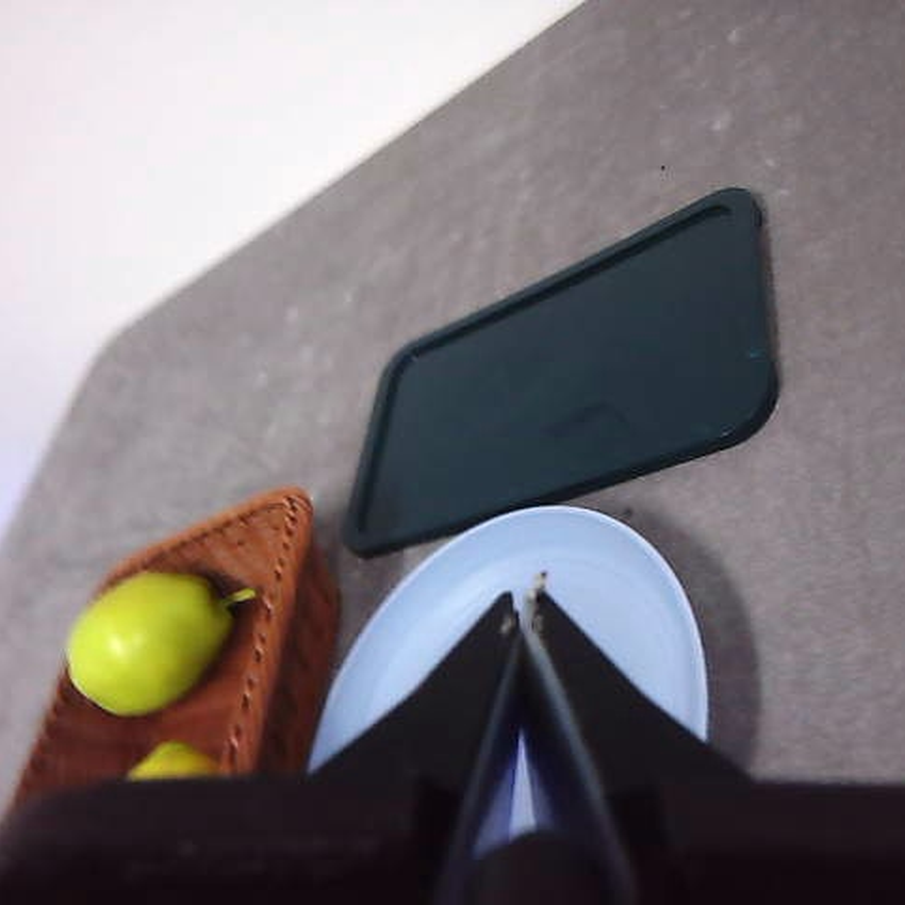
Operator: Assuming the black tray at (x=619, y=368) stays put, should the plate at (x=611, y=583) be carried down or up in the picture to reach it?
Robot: Up.
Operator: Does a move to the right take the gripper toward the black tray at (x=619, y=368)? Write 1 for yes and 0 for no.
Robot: 1
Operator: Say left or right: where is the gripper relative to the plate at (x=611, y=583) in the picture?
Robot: Left.
